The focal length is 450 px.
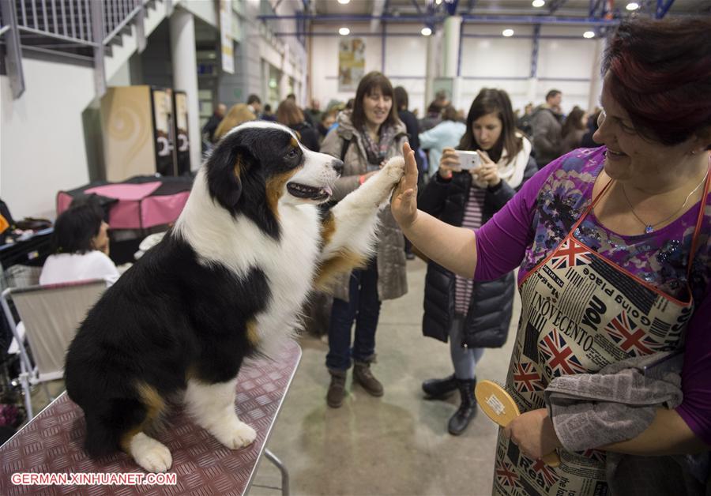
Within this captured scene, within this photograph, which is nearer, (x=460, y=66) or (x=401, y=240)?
(x=401, y=240)

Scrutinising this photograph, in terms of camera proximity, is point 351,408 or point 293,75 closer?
point 351,408

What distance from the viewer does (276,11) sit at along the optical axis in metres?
15.0

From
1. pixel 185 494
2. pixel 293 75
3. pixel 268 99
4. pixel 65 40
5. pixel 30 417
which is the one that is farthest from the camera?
pixel 293 75

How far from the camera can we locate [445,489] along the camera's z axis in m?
2.26

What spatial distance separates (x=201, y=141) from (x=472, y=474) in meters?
7.62

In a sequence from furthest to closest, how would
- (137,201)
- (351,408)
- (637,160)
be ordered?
(137,201) → (351,408) → (637,160)

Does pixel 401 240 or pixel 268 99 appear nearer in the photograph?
pixel 401 240

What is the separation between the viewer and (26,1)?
4.00 metres

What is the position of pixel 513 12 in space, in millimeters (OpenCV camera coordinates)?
(6592, -9814, 18672)

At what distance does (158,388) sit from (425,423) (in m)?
1.86

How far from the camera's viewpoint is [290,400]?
9.63ft

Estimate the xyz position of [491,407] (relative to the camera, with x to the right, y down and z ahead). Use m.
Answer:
(0.34, 0.40, 1.12)

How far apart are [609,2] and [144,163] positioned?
16.0 m

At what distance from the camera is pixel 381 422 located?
272 cm

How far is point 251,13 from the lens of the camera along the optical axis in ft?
37.5

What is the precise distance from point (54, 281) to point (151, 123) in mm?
3605

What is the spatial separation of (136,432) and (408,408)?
1.89 metres

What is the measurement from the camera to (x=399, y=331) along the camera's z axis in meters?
3.87

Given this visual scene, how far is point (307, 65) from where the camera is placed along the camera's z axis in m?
21.1

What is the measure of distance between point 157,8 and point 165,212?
14.5 feet

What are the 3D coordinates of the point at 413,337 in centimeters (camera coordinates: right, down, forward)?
(49, 75, 376)

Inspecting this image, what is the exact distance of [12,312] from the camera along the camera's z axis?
2.56 metres
